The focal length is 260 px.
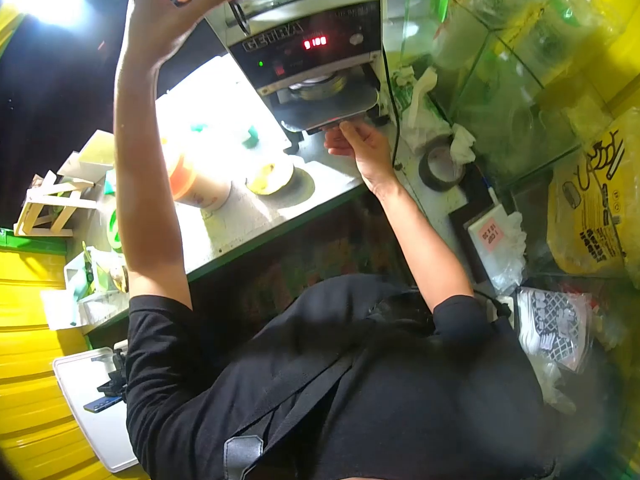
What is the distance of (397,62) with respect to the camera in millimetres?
555

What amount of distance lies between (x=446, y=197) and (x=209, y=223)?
563 millimetres

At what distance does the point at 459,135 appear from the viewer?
460 mm

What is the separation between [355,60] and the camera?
1.055ft

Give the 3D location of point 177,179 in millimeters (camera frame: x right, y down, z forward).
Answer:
(-259, -106, 409)

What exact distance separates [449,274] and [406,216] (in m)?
0.118

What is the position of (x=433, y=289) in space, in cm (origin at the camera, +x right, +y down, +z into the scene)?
(18.5, 8.3, 39.2)

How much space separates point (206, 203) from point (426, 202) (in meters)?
0.484

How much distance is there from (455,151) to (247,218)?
1.577 feet

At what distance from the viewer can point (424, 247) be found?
401mm

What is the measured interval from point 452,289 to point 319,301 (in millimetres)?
212

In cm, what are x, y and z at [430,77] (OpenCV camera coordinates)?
(19.2, -28.4, 35.9)

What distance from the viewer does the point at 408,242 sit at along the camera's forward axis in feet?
1.385

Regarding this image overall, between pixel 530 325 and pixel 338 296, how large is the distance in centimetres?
46.4

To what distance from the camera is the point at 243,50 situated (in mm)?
254

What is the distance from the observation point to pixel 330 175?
0.570 m

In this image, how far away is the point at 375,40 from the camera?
0.921ft

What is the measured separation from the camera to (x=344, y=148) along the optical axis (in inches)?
17.48
